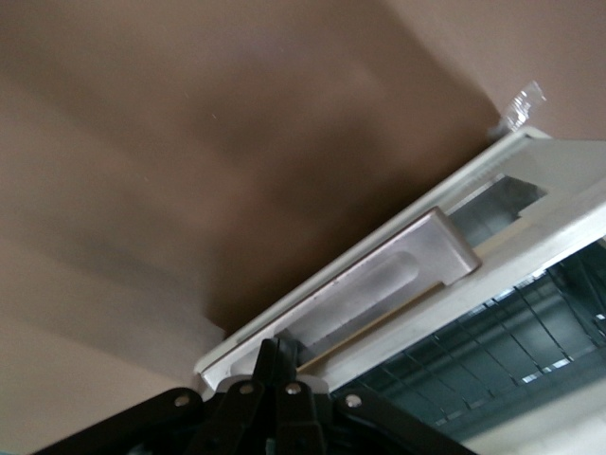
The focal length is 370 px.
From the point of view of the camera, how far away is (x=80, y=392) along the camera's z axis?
413mm

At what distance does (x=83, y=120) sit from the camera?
240mm

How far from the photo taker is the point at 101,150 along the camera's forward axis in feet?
0.830

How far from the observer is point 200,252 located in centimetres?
32.0

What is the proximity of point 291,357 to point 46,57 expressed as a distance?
225mm

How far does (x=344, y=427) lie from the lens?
0.099 meters

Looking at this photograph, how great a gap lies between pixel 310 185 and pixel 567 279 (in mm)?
202

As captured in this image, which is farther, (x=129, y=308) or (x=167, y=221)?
(x=129, y=308)

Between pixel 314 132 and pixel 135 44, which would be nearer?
pixel 135 44

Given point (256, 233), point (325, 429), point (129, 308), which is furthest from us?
point (129, 308)

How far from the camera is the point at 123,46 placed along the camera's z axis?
21.8 cm

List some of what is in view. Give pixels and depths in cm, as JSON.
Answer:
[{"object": "silver bar handle", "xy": [379, 285], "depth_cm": 26.0}]

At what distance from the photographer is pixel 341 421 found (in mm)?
100

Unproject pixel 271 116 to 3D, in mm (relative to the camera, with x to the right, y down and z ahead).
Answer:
(-25, -79, 257)

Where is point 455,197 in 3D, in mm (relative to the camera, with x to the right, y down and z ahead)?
(109, -22, 268)

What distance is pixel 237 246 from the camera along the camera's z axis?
1.057ft

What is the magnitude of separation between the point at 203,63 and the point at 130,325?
26.3 cm

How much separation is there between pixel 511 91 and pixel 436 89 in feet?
0.204
